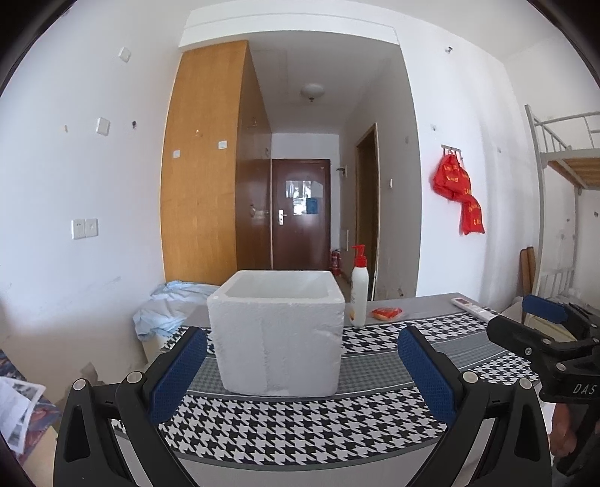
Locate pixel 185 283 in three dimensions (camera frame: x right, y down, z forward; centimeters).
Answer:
(-82.5, 16.3, 148.4)

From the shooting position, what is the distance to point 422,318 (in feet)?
1.803

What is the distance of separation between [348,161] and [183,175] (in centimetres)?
255.9

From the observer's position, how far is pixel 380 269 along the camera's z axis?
2.199m

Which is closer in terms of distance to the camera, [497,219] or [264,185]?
[497,219]

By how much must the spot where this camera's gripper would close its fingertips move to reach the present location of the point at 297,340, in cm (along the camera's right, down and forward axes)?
(-0.6, 6.8, 15.3)

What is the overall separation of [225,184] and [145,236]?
0.638 metres

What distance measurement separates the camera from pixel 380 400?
0.942 feet

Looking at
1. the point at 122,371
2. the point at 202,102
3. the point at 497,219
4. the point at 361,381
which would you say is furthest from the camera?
the point at 497,219

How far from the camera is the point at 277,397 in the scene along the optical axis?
1.003ft

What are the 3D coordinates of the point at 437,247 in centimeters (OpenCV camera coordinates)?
(96.4, -9.8, 144.4)

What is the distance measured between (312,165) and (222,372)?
395.3 cm

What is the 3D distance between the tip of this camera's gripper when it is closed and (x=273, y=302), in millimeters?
151

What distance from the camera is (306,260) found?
13.367 ft

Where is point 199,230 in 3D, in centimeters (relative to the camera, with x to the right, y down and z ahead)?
(-70.0, -20.7, 146.2)

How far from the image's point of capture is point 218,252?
4.916 feet

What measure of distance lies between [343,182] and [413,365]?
380.6 cm

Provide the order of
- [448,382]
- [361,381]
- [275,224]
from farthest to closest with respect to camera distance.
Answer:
[275,224] > [361,381] > [448,382]

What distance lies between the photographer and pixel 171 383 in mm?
71

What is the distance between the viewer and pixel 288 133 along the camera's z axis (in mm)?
3661

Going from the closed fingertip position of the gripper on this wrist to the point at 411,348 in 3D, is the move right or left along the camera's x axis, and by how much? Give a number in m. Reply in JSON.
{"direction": "right", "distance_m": 0.051}

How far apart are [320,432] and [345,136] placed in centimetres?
380.6

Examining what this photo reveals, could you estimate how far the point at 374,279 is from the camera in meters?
2.333

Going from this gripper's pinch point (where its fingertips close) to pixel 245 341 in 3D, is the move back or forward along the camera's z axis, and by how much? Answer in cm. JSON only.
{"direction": "forward", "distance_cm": 15.4}

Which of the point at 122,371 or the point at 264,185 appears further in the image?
the point at 264,185

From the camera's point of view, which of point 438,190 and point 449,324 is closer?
point 449,324

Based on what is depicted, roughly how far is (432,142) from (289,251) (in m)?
3.038
